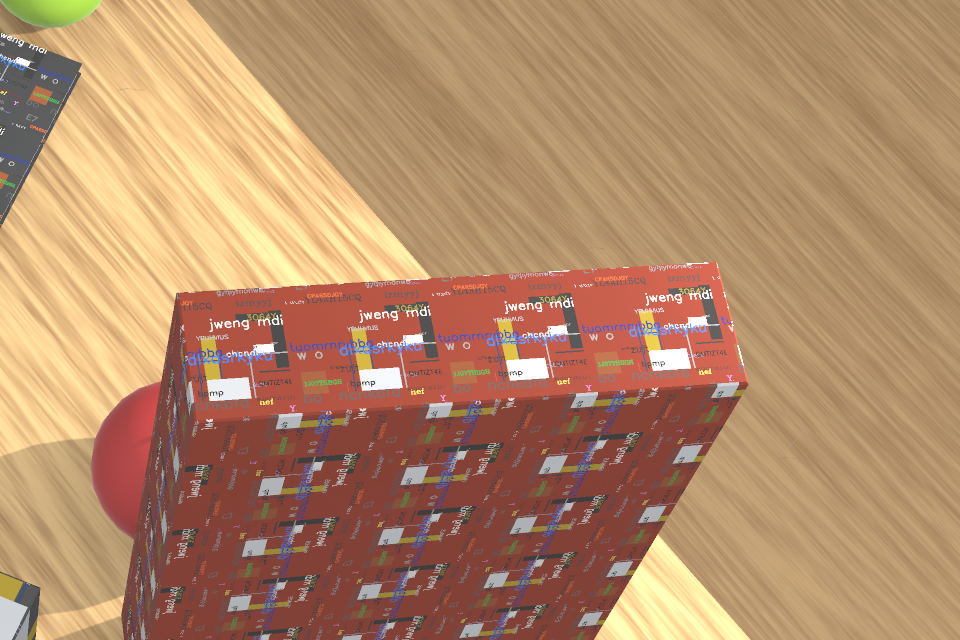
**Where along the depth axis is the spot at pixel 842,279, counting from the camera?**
2.394 m from the camera.

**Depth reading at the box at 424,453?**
That's 0.860 m.

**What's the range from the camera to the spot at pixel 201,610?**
Approximately 0.949 m.

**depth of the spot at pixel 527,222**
Estimated at 2.355 m.

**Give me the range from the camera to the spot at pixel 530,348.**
It's about 0.846 m away.

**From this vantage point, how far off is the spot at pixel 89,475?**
Approximately 1.101 m.

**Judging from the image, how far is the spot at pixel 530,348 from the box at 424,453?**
They're about 0.055 m apart.

